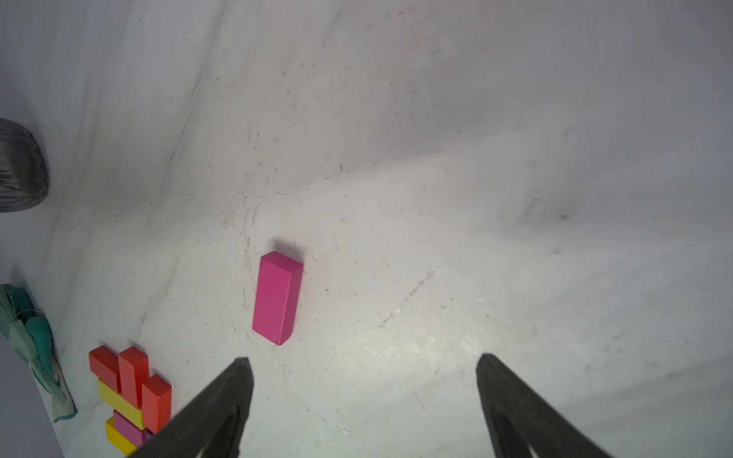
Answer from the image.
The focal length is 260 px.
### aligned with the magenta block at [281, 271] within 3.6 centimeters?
no

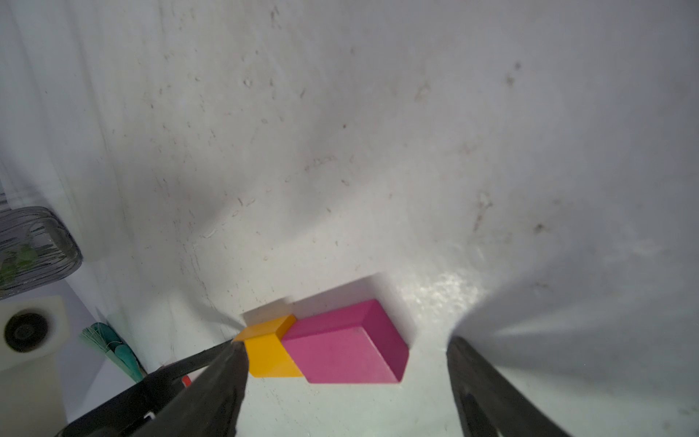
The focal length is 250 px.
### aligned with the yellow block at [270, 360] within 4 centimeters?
no

